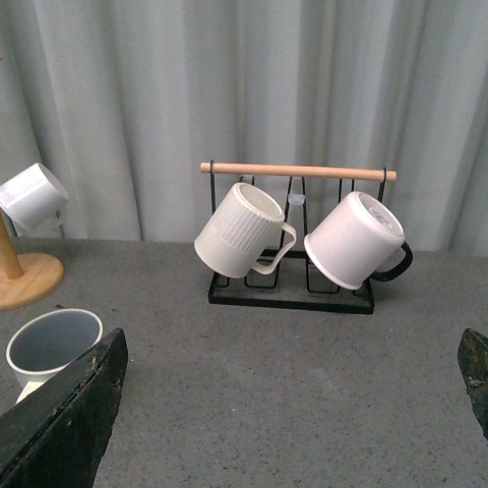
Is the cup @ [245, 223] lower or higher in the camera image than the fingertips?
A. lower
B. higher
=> B. higher
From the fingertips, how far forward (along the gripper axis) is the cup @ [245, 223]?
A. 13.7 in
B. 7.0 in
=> A. 13.7 in
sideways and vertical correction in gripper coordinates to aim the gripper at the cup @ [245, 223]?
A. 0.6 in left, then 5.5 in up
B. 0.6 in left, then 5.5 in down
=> B. 0.6 in left, then 5.5 in down
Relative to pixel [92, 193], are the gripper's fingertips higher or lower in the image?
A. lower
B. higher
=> A. lower
